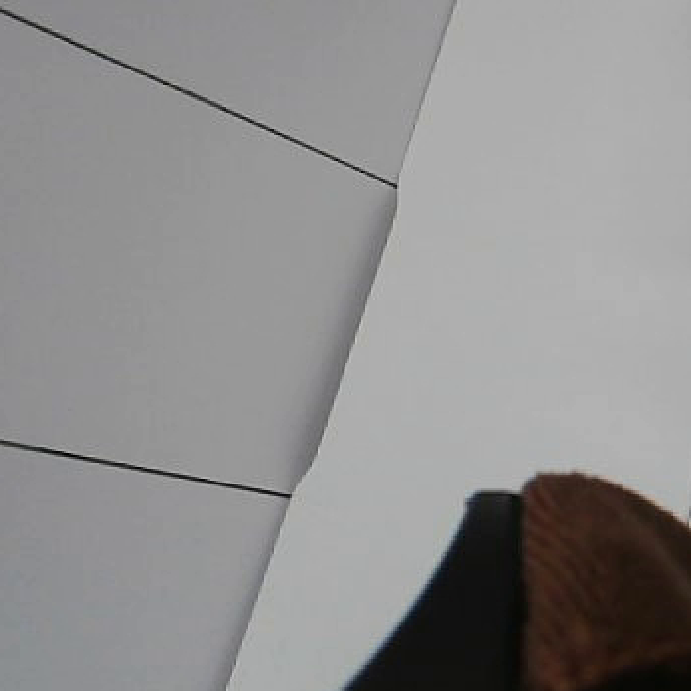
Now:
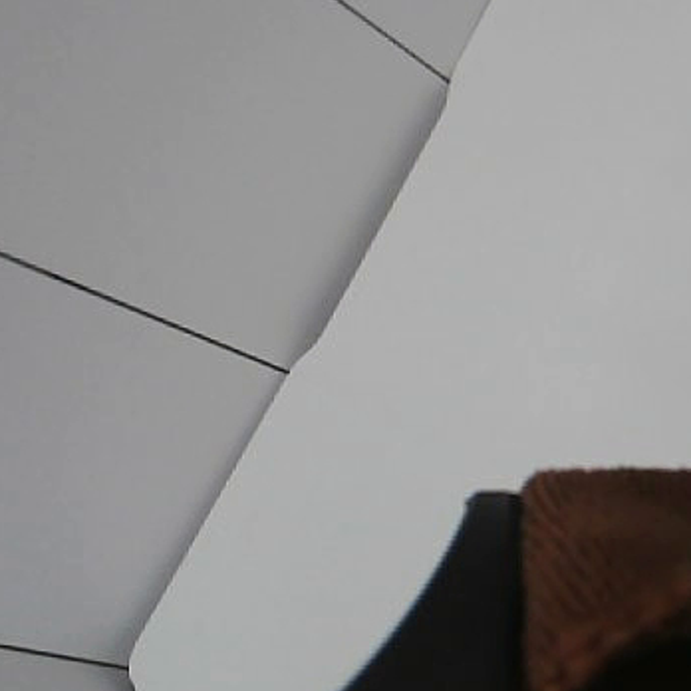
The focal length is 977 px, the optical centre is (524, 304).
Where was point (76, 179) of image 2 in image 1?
[52, 355]
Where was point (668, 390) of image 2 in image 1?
[644, 449]
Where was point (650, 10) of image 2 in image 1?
[566, 88]
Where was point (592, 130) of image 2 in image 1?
[533, 210]
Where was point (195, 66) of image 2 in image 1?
[148, 225]
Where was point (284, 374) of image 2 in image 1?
[287, 499]
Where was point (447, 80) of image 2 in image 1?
[395, 185]
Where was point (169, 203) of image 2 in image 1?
[146, 358]
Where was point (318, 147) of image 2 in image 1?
[281, 275]
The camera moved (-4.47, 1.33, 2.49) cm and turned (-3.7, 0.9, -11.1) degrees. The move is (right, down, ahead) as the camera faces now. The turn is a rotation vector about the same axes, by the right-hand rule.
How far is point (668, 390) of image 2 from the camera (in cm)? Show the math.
Same point in image 1: (644, 449)
Lens distortion: small
Without the rotation = (644, 449) rotated by (3.7, -0.9, 11.1) degrees = (604, 404)
Shift in x = 604 − 668 = -64 px
Pixels from centre = 604 − 524 = 80 px
Depth = (focal length × move right − pixels from centre × move ahead) ÷ shift = (977 × (-4.47) − 80 × 2.49) ÷ (-64) = (-4367.19 − 199.2) ÷ (-64) = -4566.39 ÷ (-64) = 71.3 cm
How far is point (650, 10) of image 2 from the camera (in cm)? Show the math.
Same point in image 1: (566, 88)
Lens distortion: small
Without the rotation = (566, 88) rotated by (3.7, -0.9, 11.1) degrees = (599, 32)
Shift in x = 599 − 650 = -51 px
Pixels from centre = 599 − 524 = 75 px
Depth = (focal length × move right − pixels from centre × move ahead) ÷ shift = (977 × (-4.47) − 75 × 2.49) ÷ (-51) = (-4367.19 − 186.75) ÷ (-51) = -4553.94 ÷ (-51) = 89.3 cm
